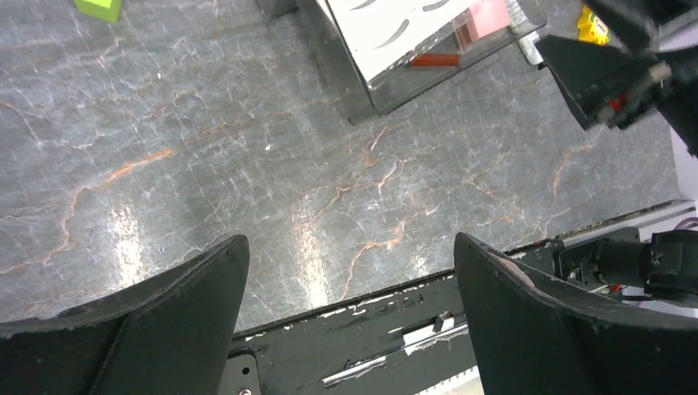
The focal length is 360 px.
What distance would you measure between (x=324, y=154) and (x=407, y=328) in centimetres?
20.8

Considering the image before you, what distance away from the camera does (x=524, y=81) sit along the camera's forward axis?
484mm

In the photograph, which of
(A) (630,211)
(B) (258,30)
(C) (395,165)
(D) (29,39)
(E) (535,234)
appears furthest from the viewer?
(A) (630,211)

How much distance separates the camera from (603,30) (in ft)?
1.758

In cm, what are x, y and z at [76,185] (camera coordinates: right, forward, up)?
(-21.4, 27.1, 1.0)

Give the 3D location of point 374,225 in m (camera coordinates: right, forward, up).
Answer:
(0.021, 0.377, -0.029)

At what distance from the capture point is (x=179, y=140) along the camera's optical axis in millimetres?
302

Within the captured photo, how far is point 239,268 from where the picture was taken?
136mm

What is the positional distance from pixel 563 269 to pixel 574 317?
491mm

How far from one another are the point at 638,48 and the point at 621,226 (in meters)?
0.463

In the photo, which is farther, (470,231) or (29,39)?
(470,231)

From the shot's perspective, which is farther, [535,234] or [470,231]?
[535,234]

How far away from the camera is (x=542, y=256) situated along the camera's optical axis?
0.482 meters

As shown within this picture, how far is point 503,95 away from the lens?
46.4 cm

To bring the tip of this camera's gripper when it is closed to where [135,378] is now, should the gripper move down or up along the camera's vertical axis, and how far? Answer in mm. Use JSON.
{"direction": "down", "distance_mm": 18}

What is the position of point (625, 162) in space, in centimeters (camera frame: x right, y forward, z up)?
(44.3, 57.6, 5.9)

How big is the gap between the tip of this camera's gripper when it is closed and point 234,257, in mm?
46

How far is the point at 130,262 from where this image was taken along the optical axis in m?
0.283

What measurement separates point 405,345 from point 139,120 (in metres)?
0.335

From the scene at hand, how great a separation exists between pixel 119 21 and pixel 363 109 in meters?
0.212

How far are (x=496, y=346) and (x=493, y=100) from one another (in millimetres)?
414

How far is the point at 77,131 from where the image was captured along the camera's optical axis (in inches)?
10.72

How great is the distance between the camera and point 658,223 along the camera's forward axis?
0.608 meters

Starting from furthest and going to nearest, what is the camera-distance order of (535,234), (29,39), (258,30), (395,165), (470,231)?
(535,234), (470,231), (395,165), (258,30), (29,39)

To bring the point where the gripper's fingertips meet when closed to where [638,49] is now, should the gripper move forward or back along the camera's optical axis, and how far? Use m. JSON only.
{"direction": "forward", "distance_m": 0.049}

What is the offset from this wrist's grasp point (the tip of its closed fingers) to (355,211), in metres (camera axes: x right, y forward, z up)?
(0.003, 0.219, 0.005)
